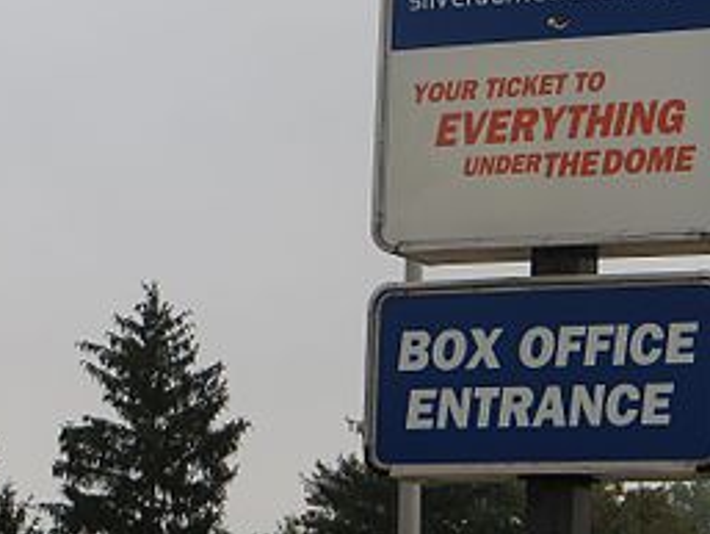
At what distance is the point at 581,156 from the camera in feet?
37.2

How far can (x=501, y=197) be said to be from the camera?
11.5 m

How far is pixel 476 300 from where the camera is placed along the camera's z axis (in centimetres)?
1147

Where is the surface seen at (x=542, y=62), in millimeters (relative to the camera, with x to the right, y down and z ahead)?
(725, -789, 11384)

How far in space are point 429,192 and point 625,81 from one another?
91 cm

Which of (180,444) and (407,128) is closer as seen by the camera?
(407,128)

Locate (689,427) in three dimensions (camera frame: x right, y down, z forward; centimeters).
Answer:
(123, 59, 1088)

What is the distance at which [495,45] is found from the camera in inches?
453

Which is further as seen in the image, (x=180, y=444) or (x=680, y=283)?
(x=180, y=444)

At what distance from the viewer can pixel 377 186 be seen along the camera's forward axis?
38.3 ft

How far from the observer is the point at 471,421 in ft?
37.3

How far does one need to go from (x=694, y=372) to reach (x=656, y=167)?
0.82m

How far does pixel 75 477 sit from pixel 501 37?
6346cm

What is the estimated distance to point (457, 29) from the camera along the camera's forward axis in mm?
11617

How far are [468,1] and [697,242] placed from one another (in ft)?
4.47

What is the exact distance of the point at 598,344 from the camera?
11.2 metres

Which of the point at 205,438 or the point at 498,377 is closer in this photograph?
the point at 498,377

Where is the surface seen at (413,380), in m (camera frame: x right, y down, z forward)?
(0.23, 0.44, 11.55)

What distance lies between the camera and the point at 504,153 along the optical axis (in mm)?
11493

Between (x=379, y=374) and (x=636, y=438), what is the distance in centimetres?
115

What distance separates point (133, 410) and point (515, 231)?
63.3 meters
